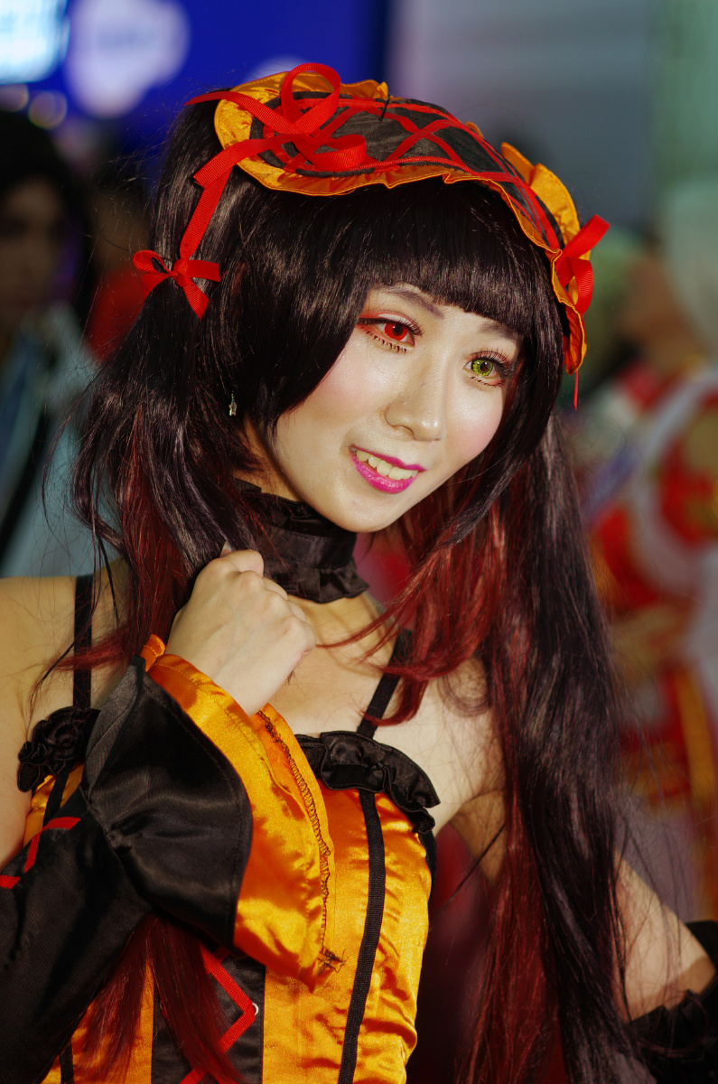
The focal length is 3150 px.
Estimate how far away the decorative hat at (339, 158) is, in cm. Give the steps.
Endpoints: (134, 259), (585, 328)
True size: about 26.0 cm
Apparent size = sqrt((585 - 134)^2 + (328 - 259)^2) = 456 px
Depth = focal length * true size / apparent size = 3150 * 26.0 / 456 = 179.6 cm
